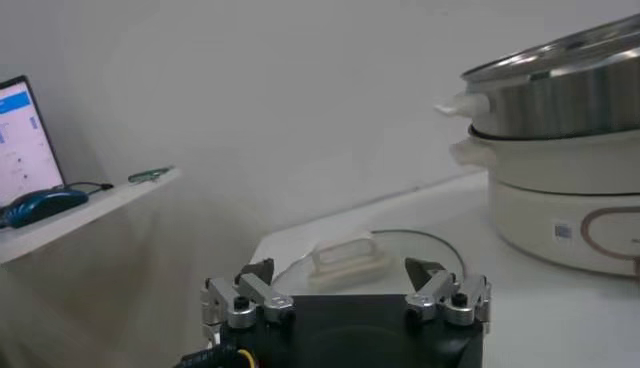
At what distance from the camera does the surface at column 620, row 346 appear? Round it. Write numbers in words.
Twenty-five centimetres.
The surface at column 67, row 114 — depth? Round it. Write numbers in words.
Seventy-two centimetres.
How much distance separates the camera from the surface at column 56, row 205? Round it. Write numbers in words.
Forty-six centimetres.
What is the depth value of the surface at column 220, row 215? Round it. Write numbers in words.
Seventy-seven centimetres.
For this image, determine the depth of the surface at column 457, row 60. Round it. Write numbers in words.
Sixty-four centimetres.
From the viewpoint of this shot, is the surface at column 362, row 242 under 57 centimetres away?
Yep.
I need the actual distance from the surface at column 620, row 346 to the surface at column 457, row 60, not the on-screen one. Round it. Write numbers in words.
Fifty-four centimetres.
